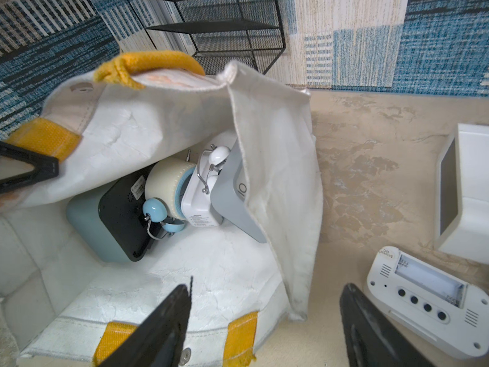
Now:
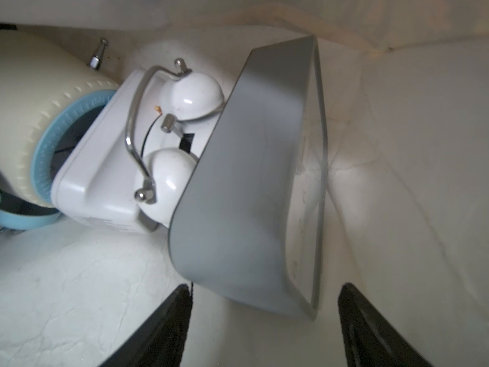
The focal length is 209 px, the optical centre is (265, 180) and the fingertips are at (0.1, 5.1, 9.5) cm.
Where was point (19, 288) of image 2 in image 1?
[175, 251]
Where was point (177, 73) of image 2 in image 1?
[212, 149]
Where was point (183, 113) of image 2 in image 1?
[216, 162]
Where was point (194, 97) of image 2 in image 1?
[219, 154]
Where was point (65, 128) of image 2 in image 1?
[181, 184]
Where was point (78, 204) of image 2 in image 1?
[189, 211]
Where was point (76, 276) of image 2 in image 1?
[192, 245]
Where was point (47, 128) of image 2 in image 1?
[177, 185]
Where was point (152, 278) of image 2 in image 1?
[220, 242]
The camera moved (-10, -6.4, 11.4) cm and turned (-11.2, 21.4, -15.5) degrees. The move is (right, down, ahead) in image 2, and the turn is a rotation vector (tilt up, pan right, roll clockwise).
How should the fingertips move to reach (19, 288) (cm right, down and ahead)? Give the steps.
Match in image 1: (175, 251)
Lens distortion: small
Corrected for the turn = (175, 251) rotated by (11.2, -21.4, 15.5) degrees = (50, 177)
Parallax in y = 177 - 288 = -111 px
Pixels from centre = 177 - 180 = -3 px
Depth = (focal length * move down - pixels from centre * move ahead) / parallax = (209 * (-6.4) - (-3) * 11.4) / (-111) = (-1337.6 - (-34.2)) / (-111) = -1303.4 / (-111) = 11.7 cm
Right of the camera: about -13.9 cm
Down from the camera: about 5.7 cm
Offset = (right, down, depth) - fingertips = (-13.9, 5.7, 11.7) - (0.1, 5.1, 9.5) = (-14.0, 0.6, 2.2) cm
Between the fingers? no
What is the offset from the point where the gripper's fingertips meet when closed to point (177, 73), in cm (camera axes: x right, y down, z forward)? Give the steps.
Match in image 1: (212, 149)
Lens distortion: small
Corrected for the turn = (212, 149) rotated by (11.2, -21.4, 15.5) degrees = (129, 66)
Parallax in x = 129 - 177 = -48 px
Pixels from centre = 129 - 265 = -136 px
Depth = (focal length * move right - pixels from centre * move ahead) / parallax = (209 * (-10) - (-136) * 11.4) / (-48) = (-2090 - (-1550.4)) / (-48) = -539.6 / (-48) = 11.2 cm
Right of the camera: about -4.7 cm
Down from the camera: about -5.3 cm
Offset = (right, down, depth) - fingertips = (-4.7, -5.3, 11.2) - (0.1, 5.1, 9.5) = (-4.8, -10.4, 1.7) cm
Between the fingers? no
